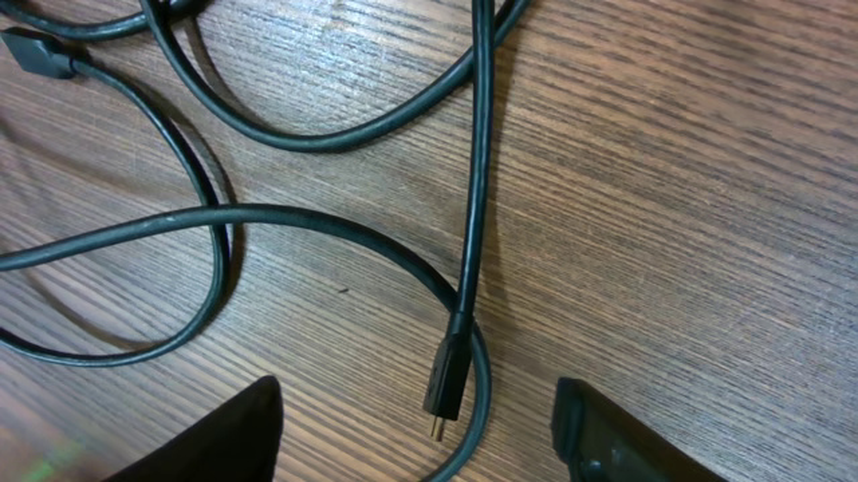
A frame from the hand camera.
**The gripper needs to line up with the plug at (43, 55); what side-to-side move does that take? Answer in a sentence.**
Seen from the wrist camera, the plug at (43, 55) is offset from the fingertips by 13.8 cm to the left.

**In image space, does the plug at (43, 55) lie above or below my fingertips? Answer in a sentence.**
The plug at (43, 55) appears above the fingertips in the picture.

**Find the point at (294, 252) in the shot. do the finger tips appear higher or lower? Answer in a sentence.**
The finger tips are lower in the shot.

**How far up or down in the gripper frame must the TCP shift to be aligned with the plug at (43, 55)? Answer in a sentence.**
In the end effector frame, the vertical misalignment between the approach axis and the plug at (43, 55) is 6.7 cm up.

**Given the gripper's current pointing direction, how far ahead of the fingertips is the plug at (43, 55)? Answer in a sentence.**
Looking down the gripper's axis, the fingertips are behind the plug at (43, 55) by 9.6 cm.

